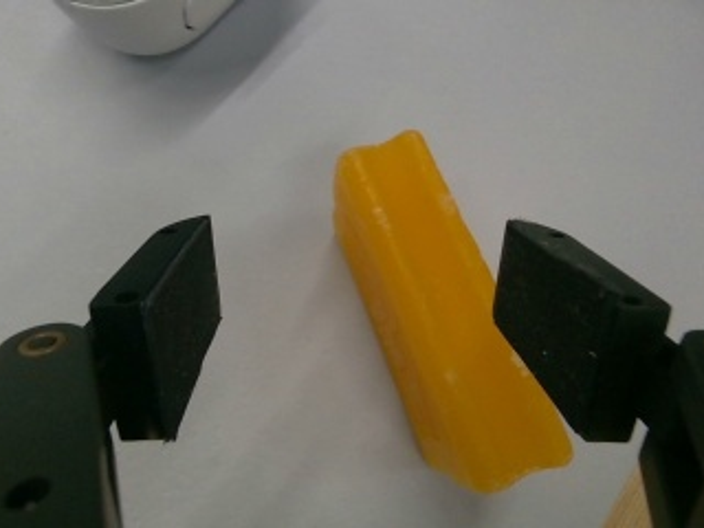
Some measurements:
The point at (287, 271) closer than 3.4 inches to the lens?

no

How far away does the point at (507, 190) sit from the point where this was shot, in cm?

roughly 23.2 centimeters

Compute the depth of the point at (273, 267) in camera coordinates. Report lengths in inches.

roughly 8.3 inches

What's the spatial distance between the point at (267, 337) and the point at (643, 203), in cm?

roughly 18.9 centimeters

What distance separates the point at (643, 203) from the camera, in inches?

roughly 9.3 inches

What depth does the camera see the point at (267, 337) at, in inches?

roughly 7.9 inches

